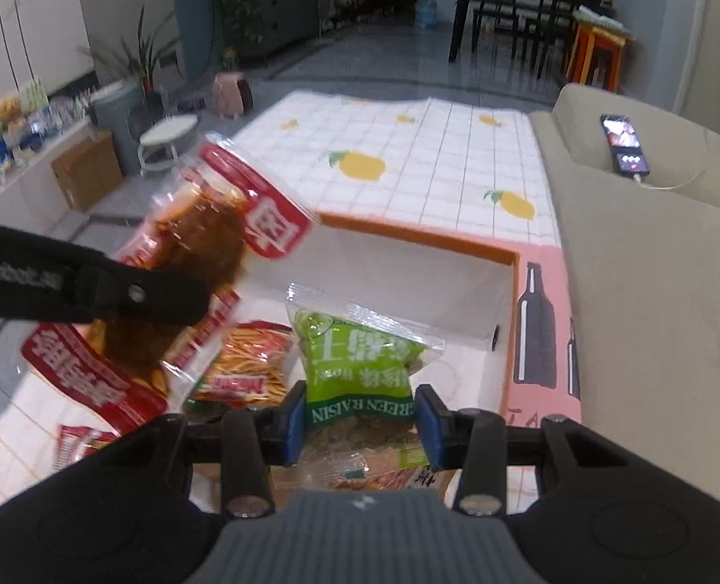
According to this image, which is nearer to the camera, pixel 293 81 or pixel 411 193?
pixel 411 193

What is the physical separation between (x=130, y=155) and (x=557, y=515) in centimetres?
183.2

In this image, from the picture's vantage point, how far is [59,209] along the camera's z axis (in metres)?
1.312

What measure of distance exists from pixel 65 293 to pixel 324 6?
179.42 inches

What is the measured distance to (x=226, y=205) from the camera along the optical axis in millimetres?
163

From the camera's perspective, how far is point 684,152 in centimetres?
61.0

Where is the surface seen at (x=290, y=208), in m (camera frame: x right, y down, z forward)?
(-0.034, -0.040, 0.187)

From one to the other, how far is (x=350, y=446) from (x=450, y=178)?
0.524 meters

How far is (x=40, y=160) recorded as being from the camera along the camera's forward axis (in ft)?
3.764

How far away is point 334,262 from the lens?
0.358 metres

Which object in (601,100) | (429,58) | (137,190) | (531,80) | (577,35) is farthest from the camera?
(429,58)

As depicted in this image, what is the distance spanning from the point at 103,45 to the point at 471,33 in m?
3.076

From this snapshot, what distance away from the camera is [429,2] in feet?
11.844

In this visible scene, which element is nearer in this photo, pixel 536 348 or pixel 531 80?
pixel 536 348

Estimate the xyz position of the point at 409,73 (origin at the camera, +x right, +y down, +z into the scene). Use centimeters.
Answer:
(33.4, -149.5, 238.9)

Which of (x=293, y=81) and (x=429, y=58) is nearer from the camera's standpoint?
(x=293, y=81)

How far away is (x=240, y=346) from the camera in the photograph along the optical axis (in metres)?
0.313

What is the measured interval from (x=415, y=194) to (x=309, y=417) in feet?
1.557

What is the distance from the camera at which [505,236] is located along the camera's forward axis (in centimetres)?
47.9

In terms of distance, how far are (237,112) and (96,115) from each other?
74.3 centimetres

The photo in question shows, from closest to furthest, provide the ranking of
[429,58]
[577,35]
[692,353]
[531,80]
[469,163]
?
1. [692,353]
2. [469,163]
3. [577,35]
4. [531,80]
5. [429,58]

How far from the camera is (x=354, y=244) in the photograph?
0.334 metres

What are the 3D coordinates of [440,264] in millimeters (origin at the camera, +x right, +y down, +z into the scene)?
(65, -23, 318)
